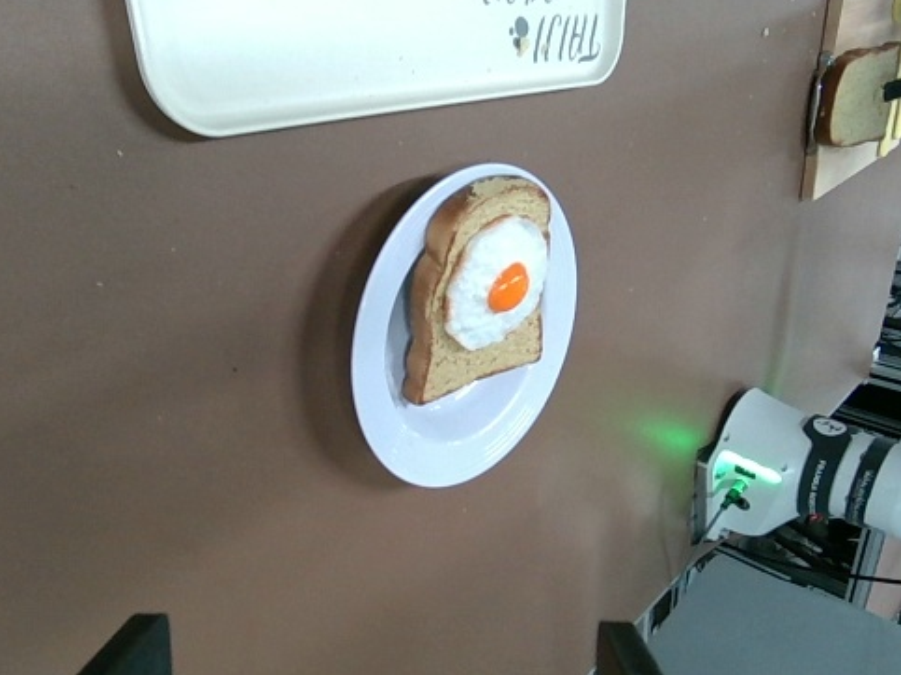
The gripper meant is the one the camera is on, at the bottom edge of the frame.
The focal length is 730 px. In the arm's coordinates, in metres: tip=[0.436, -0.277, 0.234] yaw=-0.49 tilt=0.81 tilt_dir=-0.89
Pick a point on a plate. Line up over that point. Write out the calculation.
Plate: at (388, 398)
Where the gripper would land: (37, 389)
Offset right in the picture: about 0.188 m
Offset up in the picture: about -0.053 m
Picture right, in the arm's axes = (cos(yaw), sin(yaw)) = (cos(-0.49), sin(-0.49)) = (0.882, -0.471)
Picture up, in the arm's axes = (-sin(yaw), cos(yaw)) = (0.471, 0.882)
Move = offset right * picture right + offset up * picture up = 0.188 * (0.882, -0.471) + (-0.053) * (0.471, 0.882) = (0.141, -0.135) m
Target = tip + move = (0.436, -0.277) + (0.141, -0.135) = (0.577, -0.412) m
Length of the move = sqrt(0.141^2 + (-0.135)^2) = 0.195 m
Already lined up (within 0.02 m)? 0.195 >= 0.02, so no
